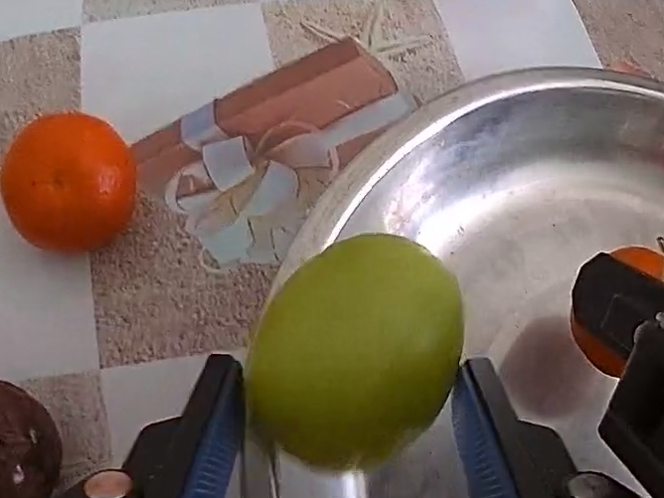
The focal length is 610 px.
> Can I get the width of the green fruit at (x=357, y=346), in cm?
approx. 3.6 cm
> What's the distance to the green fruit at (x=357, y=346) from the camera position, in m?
approx. 0.098 m
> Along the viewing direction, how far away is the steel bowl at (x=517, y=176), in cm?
approx. 19.1 cm
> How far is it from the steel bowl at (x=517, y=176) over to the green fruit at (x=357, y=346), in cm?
approx. 11.3 cm
